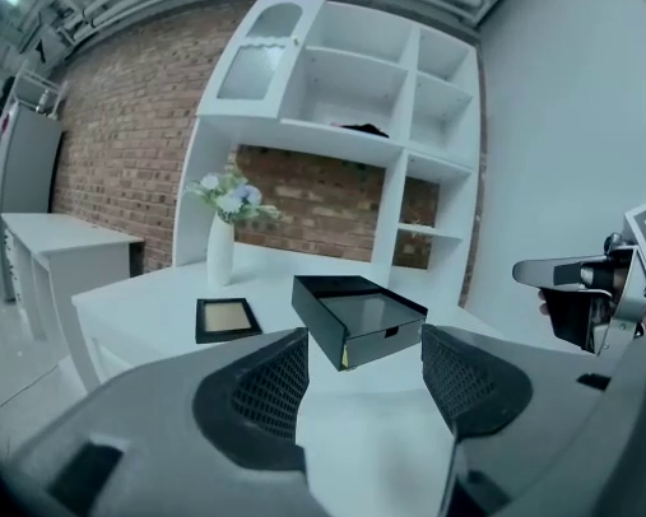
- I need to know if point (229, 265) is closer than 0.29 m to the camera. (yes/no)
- no
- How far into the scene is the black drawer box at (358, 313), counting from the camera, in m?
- ~0.364 m
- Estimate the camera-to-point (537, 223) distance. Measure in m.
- ~0.468 m
